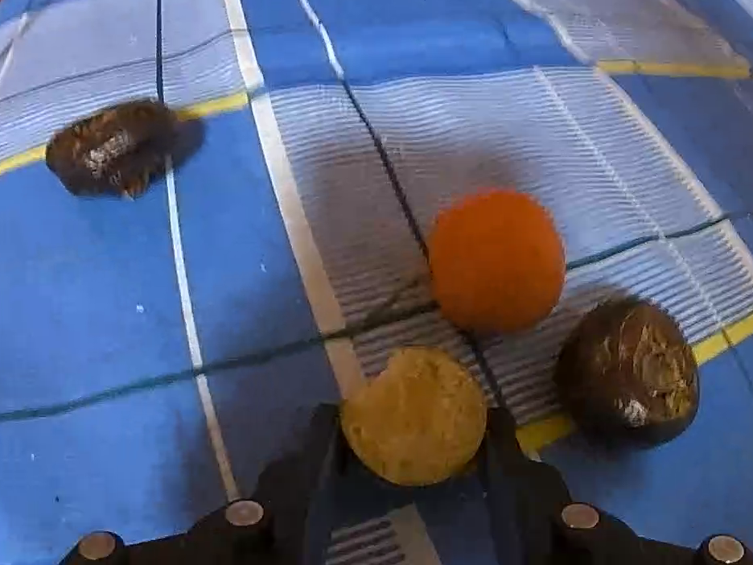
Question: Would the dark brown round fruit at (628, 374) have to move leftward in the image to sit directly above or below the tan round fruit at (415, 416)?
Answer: yes

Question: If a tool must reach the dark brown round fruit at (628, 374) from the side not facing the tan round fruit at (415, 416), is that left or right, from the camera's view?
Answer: right

